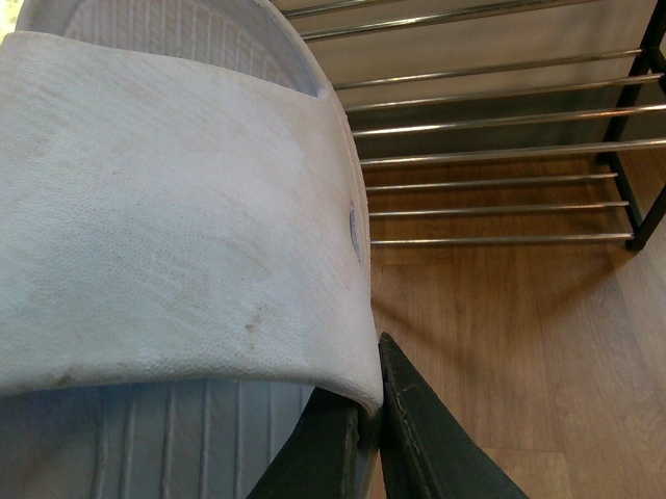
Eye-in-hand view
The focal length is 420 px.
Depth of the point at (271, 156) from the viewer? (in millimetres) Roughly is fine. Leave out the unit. 81
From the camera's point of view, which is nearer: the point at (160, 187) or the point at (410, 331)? point at (160, 187)
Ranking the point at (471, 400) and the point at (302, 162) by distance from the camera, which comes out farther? point at (471, 400)
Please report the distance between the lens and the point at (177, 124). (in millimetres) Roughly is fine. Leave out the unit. 75
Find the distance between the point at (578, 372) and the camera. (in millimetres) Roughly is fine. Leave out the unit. 483
